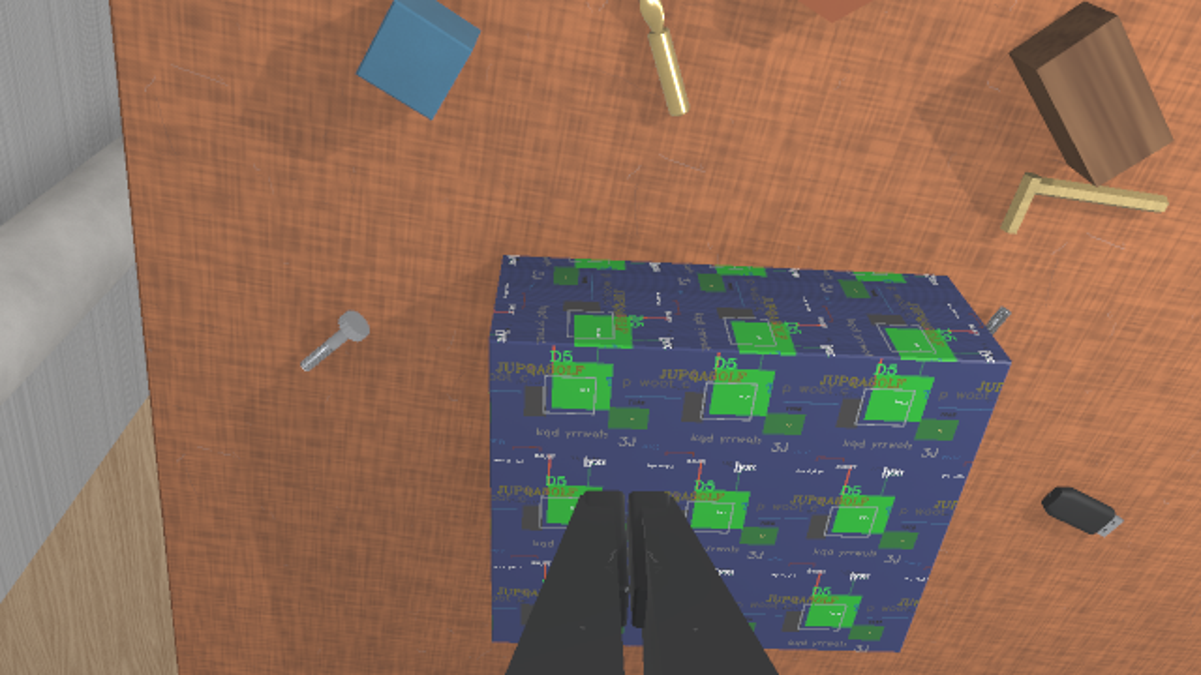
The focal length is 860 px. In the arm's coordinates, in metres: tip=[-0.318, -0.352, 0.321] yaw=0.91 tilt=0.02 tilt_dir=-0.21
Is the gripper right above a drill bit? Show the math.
Drill bit: pixel (665, 57)
Spot straight below the gripper: (601, 113)
Offset right in the image: about 0.023 m
Offset up in the image: about 0.026 m
Image right, in the arm's axes = (cos(yaw), sin(yaw)) = (cos(0.91), sin(0.91)) = (0.614, 0.790)
Image up, in the arm's axes = (-sin(yaw), cos(yaw)) = (-0.790, 0.614)
Move = offset right * image right + offset up * image up = 0.023 * (0.614, 0.790) + 0.026 * (-0.790, 0.614) = (-0.006, 0.034) m
Target = tip + move = (-0.318, -0.352) + (-0.006, 0.034) = (-0.324, -0.318) m
Length of the move = sqrt((-0.006)^2 + 0.034^2) = 0.035 m
Lined up (within 0.02 m)? 0.035 >= 0.02, so no
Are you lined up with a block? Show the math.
Block: pixel (419, 53)
Spot straight below the gripper: (601, 113)
Offset right in the image: about -0.067 m
Offset up in the image: about 0.029 m
Image right, in the arm's axes = (cos(yaw), sin(yaw)) = (cos(0.91), sin(0.91)) = (0.614, 0.790)
Image up, in the arm's axes = (-sin(yaw), cos(yaw)) = (-0.790, 0.614)
Move = offset right * image right + offset up * image up = -0.067 * (0.614, 0.790) + 0.029 * (-0.790, 0.614) = (-0.064, -0.035) m
Target = tip + move = (-0.318, -0.352) + (-0.064, -0.035) = (-0.382, -0.387) m
Length of the move = sqrt((-0.064)^2 + (-0.035)^2) = 0.073 m
Lined up (within 0.02 m)? 0.073 >= 0.02, so no
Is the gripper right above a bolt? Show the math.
Bolt: pixel (348, 330)
Spot straight below the gripper: (601, 113)
Offset right in the image: about -0.111 m
Offset up in the image: about -0.100 m
Image right, in the arm's axes = (cos(yaw), sin(yaw)) = (cos(0.91), sin(0.91)) = (0.614, 0.790)
Image up, in the arm's axes = (-sin(yaw), cos(yaw)) = (-0.790, 0.614)
Move = offset right * image right + offset up * image up = -0.111 * (0.614, 0.790) + (-0.100) * (-0.790, 0.614) = (0.011, -0.149) m
Target = tip + move = (-0.318, -0.352) + (0.011, -0.149) = (-0.307, -0.501) m
Length of the move = sqrt(0.011^2 + (-0.149)^2) = 0.149 m
Lined up (within 0.02 m)? 0.149 >= 0.02, so no
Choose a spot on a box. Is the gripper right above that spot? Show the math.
Box: pixel (744, 428)
Spot straight below the gripper: (601, 113)
Offset right in the image: about 0.061 m
Offset up in the image: about -0.106 m
Image right, in the arm's axes = (cos(yaw), sin(yaw)) = (cos(0.91), sin(0.91)) = (0.614, 0.790)
Image up, in the arm's axes = (-sin(yaw), cos(yaw)) = (-0.790, 0.614)
Move = offset right * image right + offset up * image up = 0.061 * (0.614, 0.790) + (-0.106) * (-0.790, 0.614) = (0.121, -0.017) m
Target = tip + move = (-0.318, -0.352) + (0.121, -0.017) = (-0.197, -0.369) m
Length of the move = sqrt(0.121^2 + (-0.017)^2) = 0.122 m
Lined up (within 0.02 m)? 0.122 >= 0.02, so no
